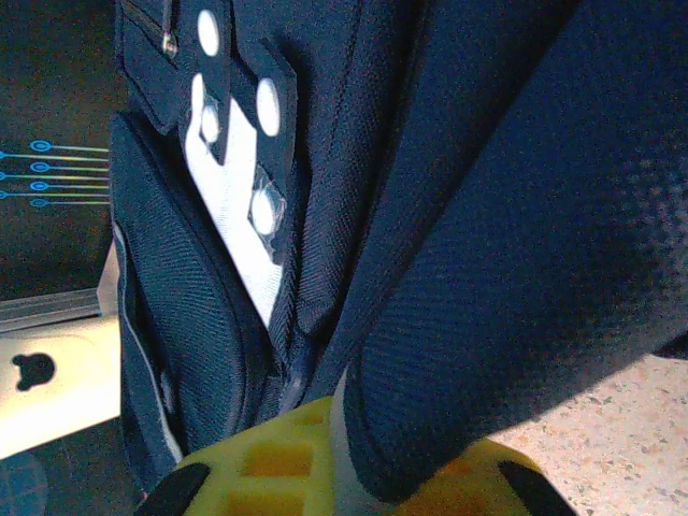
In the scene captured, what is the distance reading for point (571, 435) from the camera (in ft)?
0.470

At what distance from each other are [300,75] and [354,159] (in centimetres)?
3.2

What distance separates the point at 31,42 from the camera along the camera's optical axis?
0.334 m

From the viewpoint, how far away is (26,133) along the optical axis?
41.1 cm

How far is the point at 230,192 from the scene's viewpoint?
16.2 cm

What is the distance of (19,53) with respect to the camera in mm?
339

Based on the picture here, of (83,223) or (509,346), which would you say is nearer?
(509,346)

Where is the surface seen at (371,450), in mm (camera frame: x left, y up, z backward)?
(-4, -28, -62)

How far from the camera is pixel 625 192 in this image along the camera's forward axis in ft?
0.157

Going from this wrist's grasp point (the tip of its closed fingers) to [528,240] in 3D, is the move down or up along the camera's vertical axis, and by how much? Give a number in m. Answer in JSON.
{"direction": "up", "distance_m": 0.038}

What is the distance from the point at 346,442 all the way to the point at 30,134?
49.3 cm

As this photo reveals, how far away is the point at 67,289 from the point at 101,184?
339 millimetres

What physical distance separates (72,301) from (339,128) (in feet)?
2.669

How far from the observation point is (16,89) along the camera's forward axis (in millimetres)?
367

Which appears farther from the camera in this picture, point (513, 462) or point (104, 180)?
point (104, 180)

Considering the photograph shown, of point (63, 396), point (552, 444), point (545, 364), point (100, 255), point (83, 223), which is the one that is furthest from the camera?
point (100, 255)

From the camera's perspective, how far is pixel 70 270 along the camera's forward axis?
69.5cm

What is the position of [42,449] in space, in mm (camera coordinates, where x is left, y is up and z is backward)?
(492, -304, -675)

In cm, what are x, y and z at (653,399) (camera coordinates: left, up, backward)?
(-9.1, -4.1, -12.3)

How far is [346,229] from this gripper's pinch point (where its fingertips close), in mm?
49

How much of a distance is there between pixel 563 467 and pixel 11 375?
0.561 m

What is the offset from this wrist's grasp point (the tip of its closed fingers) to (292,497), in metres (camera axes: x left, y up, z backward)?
(0.009, 0.002, 0.035)

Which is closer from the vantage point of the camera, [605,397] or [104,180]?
[605,397]

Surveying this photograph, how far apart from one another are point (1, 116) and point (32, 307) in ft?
1.478

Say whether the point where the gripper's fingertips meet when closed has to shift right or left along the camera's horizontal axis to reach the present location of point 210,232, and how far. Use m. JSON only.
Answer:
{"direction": "left", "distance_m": 0.061}

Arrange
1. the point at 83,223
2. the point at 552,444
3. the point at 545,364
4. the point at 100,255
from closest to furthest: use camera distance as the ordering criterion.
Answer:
the point at 545,364
the point at 552,444
the point at 83,223
the point at 100,255

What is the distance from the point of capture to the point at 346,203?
0.372 ft
